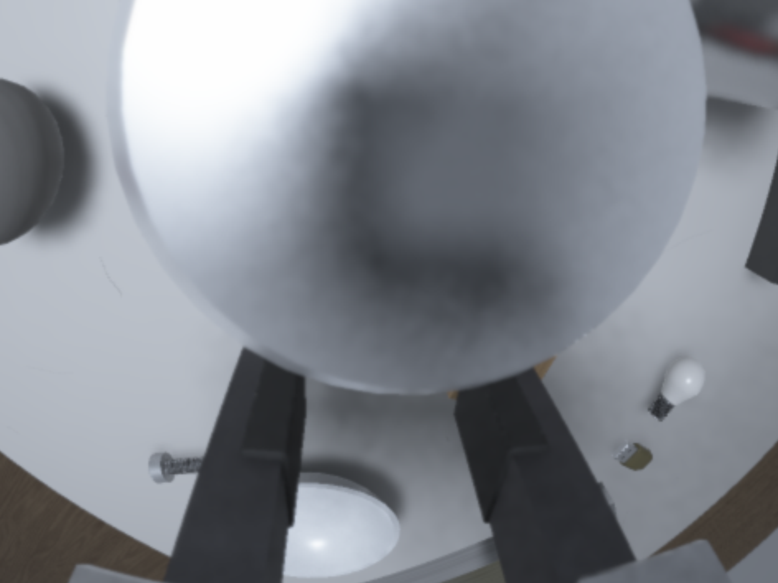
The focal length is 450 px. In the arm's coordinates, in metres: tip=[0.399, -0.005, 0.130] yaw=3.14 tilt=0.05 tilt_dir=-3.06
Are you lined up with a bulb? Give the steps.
Bulb: at (678, 386)
Spot straight below the gripper: (362, 272)
Error right in the image ≈ 0.162 m
Error up in the image ≈ -0.059 m
Image right, in the arm's axes = (cos(yaw), sin(yaw)) = (cos(3.14), sin(3.14)) = (-1.000, 0.002)
Image up, in the arm's axes = (-sin(yaw), cos(yaw)) = (-0.002, -1.000)
Move = error right * image right + error up * image up = 0.162 * (-1.000, 0.002) + (-0.059) * (-0.002, -1.000) = (-0.162, 0.059) m
Goal = tip + move = (0.399, -0.005) + (-0.162, 0.059) = (0.237, 0.054) m
Length of the move = sqrt((-0.162)^2 + 0.059^2) = 0.172 m
Lined up (within 0.02 m)? 0.172 >= 0.02, so no
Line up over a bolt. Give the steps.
Bolt: at (170, 466)
Spot straight below the gripper: (362, 272)
Error right in the image ≈ -0.088 m
Error up in the image ≈ -0.098 m
Image right, in the arm's axes = (cos(yaw), sin(yaw)) = (cos(3.14), sin(3.14)) = (-1.000, 0.002)
Image up, in the arm's axes = (-sin(yaw), cos(yaw)) = (-0.002, -1.000)
Move = error right * image right + error up * image up = -0.088 * (-1.000, 0.002) + (-0.098) * (-0.002, -1.000) = (0.088, 0.098) m
Goal = tip + move = (0.399, -0.005) + (0.088, 0.098) = (0.487, 0.093) m
Length of the move = sqrt(0.088^2 + 0.098^2) = 0.132 m
Lined up before the move (within 0.02 m)? 0.132 >= 0.02, so no
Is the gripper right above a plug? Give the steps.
Plug: at (633, 455)
Spot straight below the gripper: (362, 272)
Error right in the image ≈ 0.164 m
Error up in the image ≈ -0.117 m
Image right, in the arm's axes = (cos(yaw), sin(yaw)) = (cos(3.14), sin(3.14)) = (-1.000, 0.002)
Image up, in the arm's axes = (-sin(yaw), cos(yaw)) = (-0.002, -1.000)
Move = error right * image right + error up * image up = 0.164 * (-1.000, 0.002) + (-0.117) * (-0.002, -1.000) = (-0.164, 0.117) m
Goal = tip + move = (0.399, -0.005) + (-0.164, 0.117) = (0.235, 0.112) m
Length of the move = sqrt((-0.164)^2 + 0.117^2) = 0.201 m
Lined up (within 0.02 m)? 0.201 >= 0.02, so no
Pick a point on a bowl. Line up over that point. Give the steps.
Bowl: at (337, 527)
Spot straight below the gripper: (362, 272)
Error right in the image ≈ -0.009 m
Error up in the image ≈ -0.151 m
Image right, in the arm's axes = (cos(yaw), sin(yaw)) = (cos(3.14), sin(3.14)) = (-1.000, 0.002)
Image up, in the arm's axes = (-sin(yaw), cos(yaw)) = (-0.002, -1.000)
Move = error right * image right + error up * image up = -0.009 * (-1.000, 0.002) + (-0.151) * (-0.002, -1.000) = (0.009, 0.151) m
Goal = tip + move = (0.399, -0.005) + (0.009, 0.151) = (0.408, 0.146) m
Length of the move = sqrt(0.009^2 + 0.151^2) = 0.151 m
Lined up before the move (within 0.02 m)? 0.151 >= 0.02, so no
